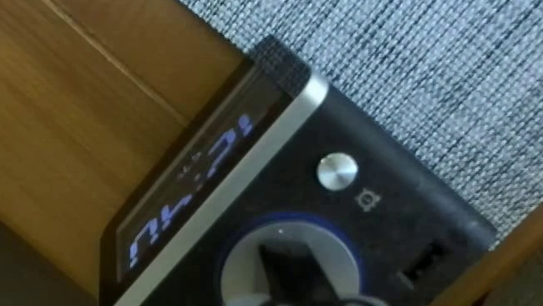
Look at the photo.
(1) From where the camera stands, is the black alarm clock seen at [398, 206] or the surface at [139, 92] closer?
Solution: the black alarm clock seen at [398, 206]
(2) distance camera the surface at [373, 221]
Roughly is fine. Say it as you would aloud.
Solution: seven inches
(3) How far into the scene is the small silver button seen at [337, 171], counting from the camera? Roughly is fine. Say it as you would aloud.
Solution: seven inches
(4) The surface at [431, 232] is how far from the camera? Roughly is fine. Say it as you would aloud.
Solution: seven inches
